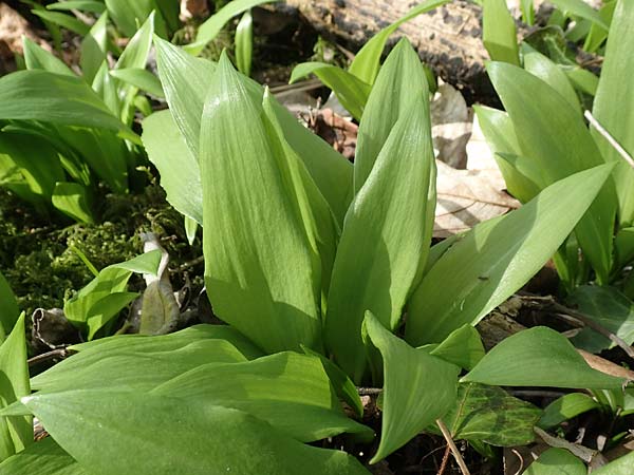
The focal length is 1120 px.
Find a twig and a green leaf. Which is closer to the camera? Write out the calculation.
Twig: at (48, 356), depth ≈ 53.3 cm
Green leaf: at (385, 233), depth ≈ 46.5 cm
Comparison: 46.5 < 53.3
Closer to the camera: green leaf
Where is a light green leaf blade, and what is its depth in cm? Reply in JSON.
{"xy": [255, 226], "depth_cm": 45.8}
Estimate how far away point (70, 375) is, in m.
0.428
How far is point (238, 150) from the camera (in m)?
0.450
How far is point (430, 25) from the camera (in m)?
0.756
